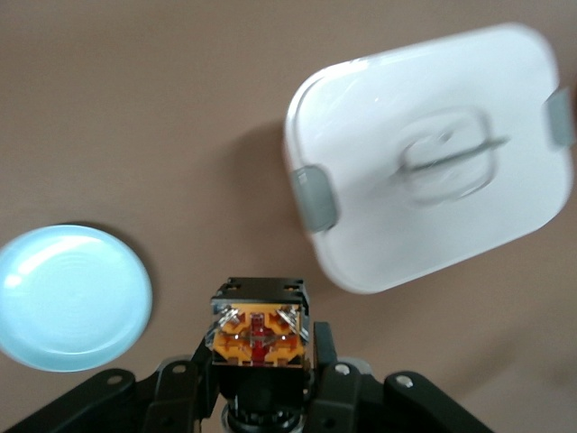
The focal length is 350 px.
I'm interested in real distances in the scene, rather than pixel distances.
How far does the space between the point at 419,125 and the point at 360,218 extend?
0.118 metres

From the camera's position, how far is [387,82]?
0.353 meters

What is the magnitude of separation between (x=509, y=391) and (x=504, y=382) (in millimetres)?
21

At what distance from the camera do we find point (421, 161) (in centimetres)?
37.1

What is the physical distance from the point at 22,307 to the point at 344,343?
43.7 cm

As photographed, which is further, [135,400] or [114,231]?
[114,231]

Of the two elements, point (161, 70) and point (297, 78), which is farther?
point (297, 78)

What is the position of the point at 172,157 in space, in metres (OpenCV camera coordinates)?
(-0.155, -0.082, 0.455)

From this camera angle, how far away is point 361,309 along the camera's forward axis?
1.774 feet

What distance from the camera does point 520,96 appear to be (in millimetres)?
394

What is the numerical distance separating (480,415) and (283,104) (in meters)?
0.627

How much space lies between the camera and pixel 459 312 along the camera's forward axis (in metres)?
0.583

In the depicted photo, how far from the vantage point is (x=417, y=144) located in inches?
14.50

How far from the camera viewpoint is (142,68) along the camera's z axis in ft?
1.432

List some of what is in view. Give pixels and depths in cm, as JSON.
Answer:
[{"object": "orange switch", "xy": [259, 330], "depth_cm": 11.8}, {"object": "blue plate", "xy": [68, 298], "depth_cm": 43.7}]

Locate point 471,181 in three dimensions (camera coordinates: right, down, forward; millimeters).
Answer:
(203, -43, 390)

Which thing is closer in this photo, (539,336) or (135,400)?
(135,400)

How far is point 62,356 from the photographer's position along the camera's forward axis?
0.441 metres
